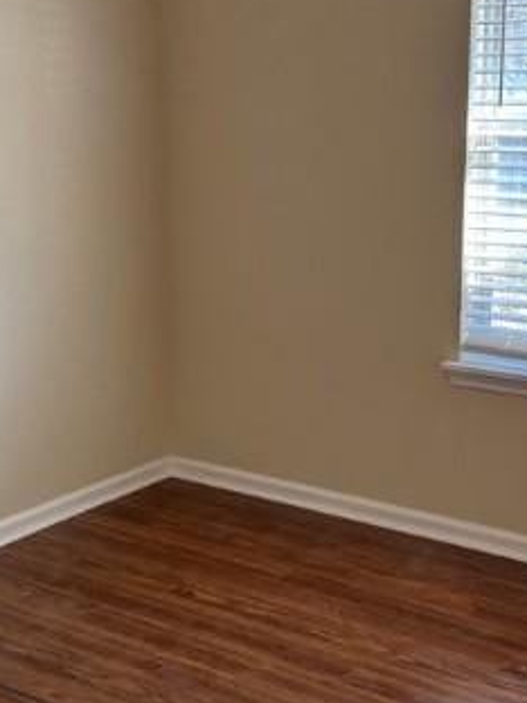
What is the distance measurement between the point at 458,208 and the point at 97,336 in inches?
53.7

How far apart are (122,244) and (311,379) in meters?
0.84

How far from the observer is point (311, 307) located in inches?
154

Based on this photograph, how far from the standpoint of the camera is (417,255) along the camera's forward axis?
3.63 metres

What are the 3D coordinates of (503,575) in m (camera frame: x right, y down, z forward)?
(0.73, 0.69, 3.46)

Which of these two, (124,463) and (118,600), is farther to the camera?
(124,463)

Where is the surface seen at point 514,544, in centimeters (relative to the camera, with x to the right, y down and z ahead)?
(80, 61, 358)

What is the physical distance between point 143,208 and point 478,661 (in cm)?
206

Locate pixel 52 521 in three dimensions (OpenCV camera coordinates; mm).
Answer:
(-731, 591, 3936)

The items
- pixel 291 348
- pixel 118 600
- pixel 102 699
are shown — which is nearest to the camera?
pixel 102 699

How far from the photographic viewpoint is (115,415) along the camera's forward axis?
4.17 m

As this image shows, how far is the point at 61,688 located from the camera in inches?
112

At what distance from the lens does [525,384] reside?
11.3ft

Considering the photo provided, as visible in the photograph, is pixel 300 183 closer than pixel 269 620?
No

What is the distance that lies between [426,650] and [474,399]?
900 millimetres

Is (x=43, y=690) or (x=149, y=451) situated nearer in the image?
(x=43, y=690)

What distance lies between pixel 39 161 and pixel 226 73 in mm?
739

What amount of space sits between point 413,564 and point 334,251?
1.06 meters

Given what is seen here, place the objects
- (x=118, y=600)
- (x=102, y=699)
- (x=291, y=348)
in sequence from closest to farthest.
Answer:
(x=102, y=699) → (x=118, y=600) → (x=291, y=348)

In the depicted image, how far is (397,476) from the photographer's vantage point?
3.81 m

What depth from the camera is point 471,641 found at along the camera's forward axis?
3.06 meters

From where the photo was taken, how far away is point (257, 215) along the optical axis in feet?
13.1

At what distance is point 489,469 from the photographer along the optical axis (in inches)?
142
